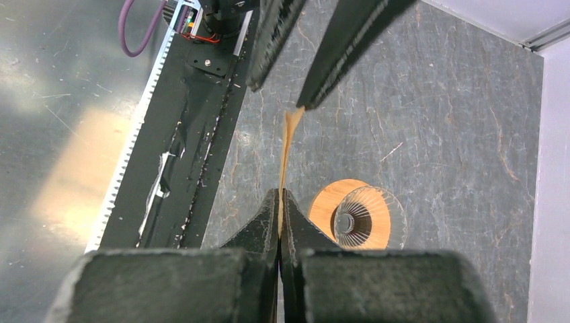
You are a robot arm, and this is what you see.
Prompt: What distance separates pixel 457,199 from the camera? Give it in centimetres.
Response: Looks like 61.2 centimetres.

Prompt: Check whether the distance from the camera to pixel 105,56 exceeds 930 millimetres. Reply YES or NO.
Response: NO

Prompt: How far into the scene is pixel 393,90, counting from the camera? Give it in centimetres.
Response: Approximately 60.8 centimetres.

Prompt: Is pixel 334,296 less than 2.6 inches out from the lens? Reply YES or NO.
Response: YES

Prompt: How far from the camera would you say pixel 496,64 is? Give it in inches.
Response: Approximately 27.4 inches.

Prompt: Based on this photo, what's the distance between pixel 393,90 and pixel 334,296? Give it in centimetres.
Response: About 64.1 centimetres.

